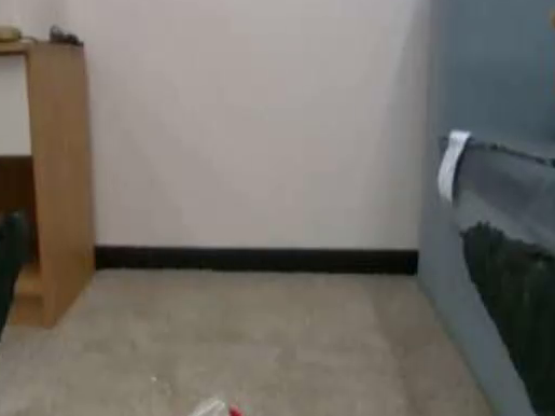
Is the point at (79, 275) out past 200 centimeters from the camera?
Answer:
No
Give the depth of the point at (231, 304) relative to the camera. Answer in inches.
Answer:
47.0 inches
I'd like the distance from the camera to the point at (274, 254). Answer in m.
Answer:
1.380 meters
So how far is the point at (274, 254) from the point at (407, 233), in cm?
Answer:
33.7 centimeters
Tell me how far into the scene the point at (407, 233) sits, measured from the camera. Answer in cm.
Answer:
138.5 centimeters
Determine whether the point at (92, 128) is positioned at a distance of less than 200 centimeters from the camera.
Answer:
Yes
